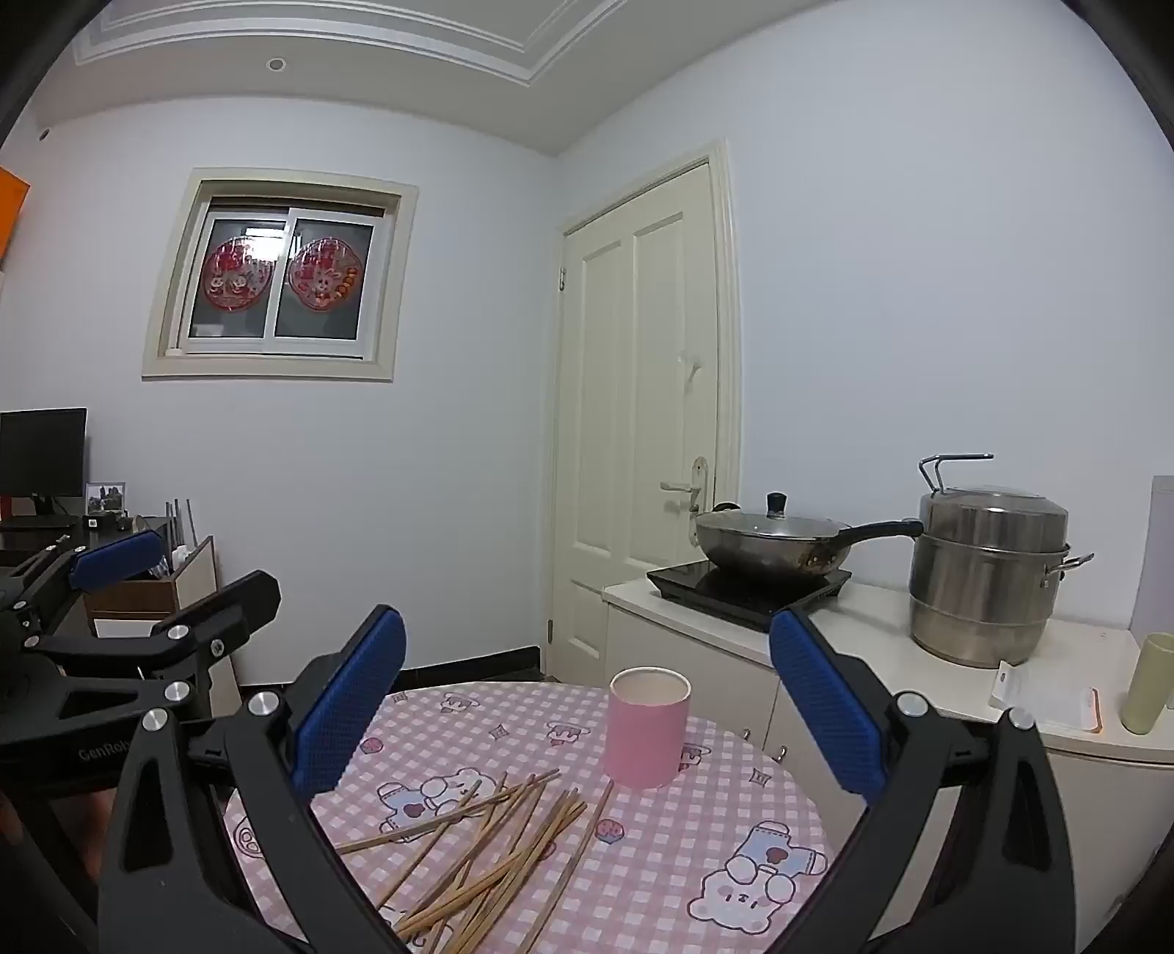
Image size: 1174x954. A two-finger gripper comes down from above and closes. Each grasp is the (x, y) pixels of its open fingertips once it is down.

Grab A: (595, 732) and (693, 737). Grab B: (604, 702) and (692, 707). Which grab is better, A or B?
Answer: B

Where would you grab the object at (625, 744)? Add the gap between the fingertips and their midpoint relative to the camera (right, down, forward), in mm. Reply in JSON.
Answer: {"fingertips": [[602, 706], [693, 713]], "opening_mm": 90, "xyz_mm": [63, 229, 405]}

